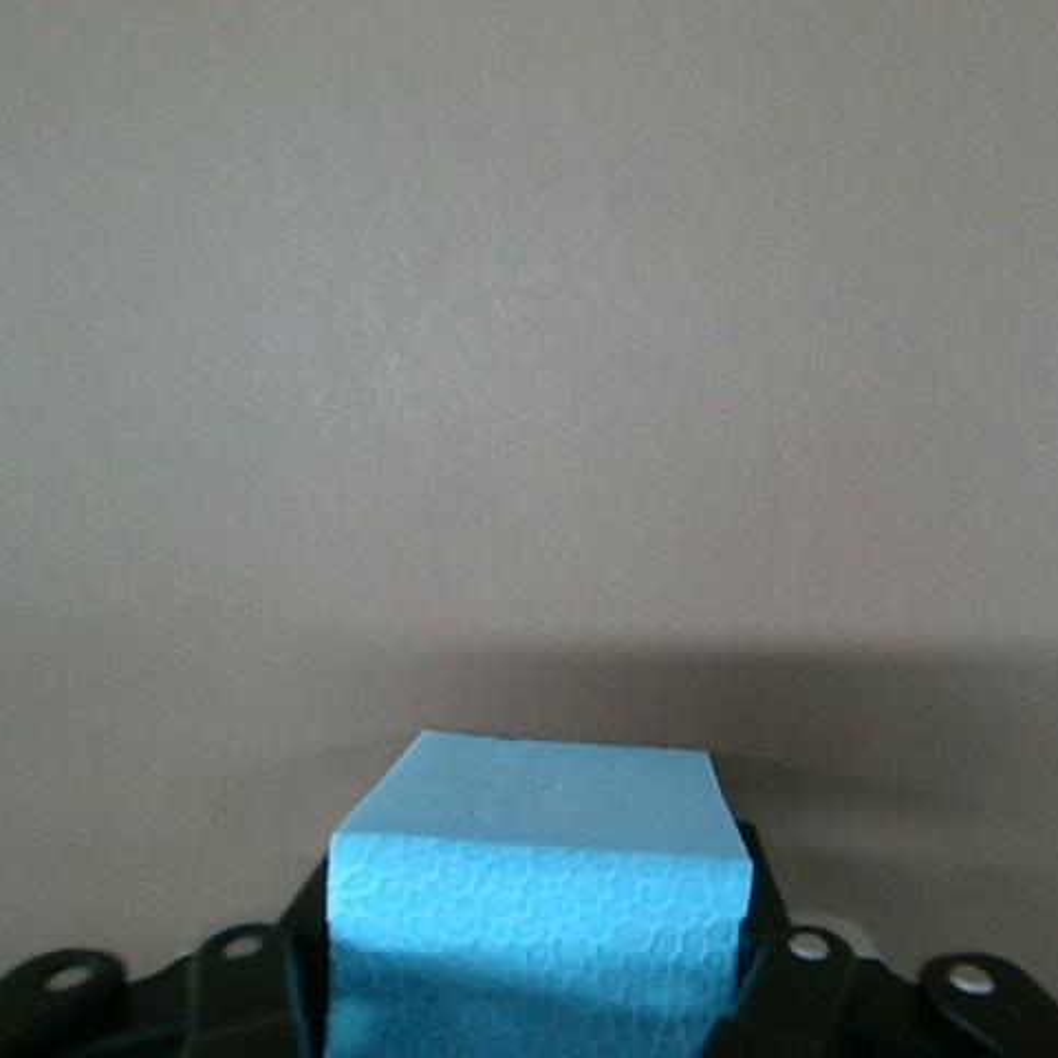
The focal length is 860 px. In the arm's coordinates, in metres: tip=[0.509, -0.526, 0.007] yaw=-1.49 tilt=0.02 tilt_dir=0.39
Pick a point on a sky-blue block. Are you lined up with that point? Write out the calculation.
Sky-blue block: pixel (541, 898)
Spot straight below the gripper: (550, 861)
Error right in the picture: about 0.001 m
Error up in the picture: about 0.013 m, ignoring height (the point only appears below the landing spot because of the viewpoint)
Picture right, in the arm's axes = (cos(yaw), sin(yaw)) = (cos(-1.49), sin(-1.49)) = (0.081, -0.997)
Picture up, in the arm's axes = (-sin(yaw), cos(yaw)) = (0.997, 0.081)
Move = error right * picture right + error up * picture up = 0.001 * (0.081, -0.997) + 0.013 * (0.997, 0.081) = (0.013, 0.000) m
Goal = tip + move = (0.509, -0.526) + (0.013, 0.000) = (0.522, -0.526) m
Length of the move = sqrt(0.013^2 + 0.000^2) = 0.013 m
Lined up (within 0.02 m)? 0.013 < 0.02, so yes
